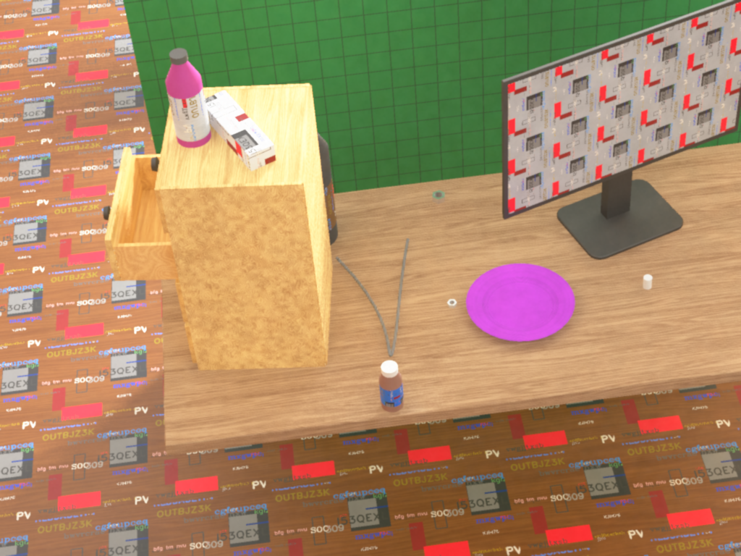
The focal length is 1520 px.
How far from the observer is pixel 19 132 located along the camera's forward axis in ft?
15.050

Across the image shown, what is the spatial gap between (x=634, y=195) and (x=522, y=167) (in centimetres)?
38.1

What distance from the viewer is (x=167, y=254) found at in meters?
2.716

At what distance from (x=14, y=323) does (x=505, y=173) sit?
1.672 meters

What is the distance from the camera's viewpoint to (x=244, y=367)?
2.907 metres

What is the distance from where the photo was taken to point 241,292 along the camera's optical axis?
2.764 meters

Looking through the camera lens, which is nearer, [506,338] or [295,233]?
[295,233]

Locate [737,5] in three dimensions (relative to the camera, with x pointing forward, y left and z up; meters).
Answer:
(2.874, -0.693, 0.515)

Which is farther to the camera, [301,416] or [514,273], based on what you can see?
[514,273]

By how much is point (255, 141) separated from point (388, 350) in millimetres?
534

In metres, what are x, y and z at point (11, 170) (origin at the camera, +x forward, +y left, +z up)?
(4.461, 1.055, 0.315)

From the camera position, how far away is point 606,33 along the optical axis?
333.8 centimetres

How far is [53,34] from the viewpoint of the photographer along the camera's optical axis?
4938 mm

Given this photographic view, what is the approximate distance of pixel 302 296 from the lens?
9.078 ft

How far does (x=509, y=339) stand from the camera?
9.508 ft

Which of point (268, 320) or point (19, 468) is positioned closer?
point (268, 320)

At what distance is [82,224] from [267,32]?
125.2cm
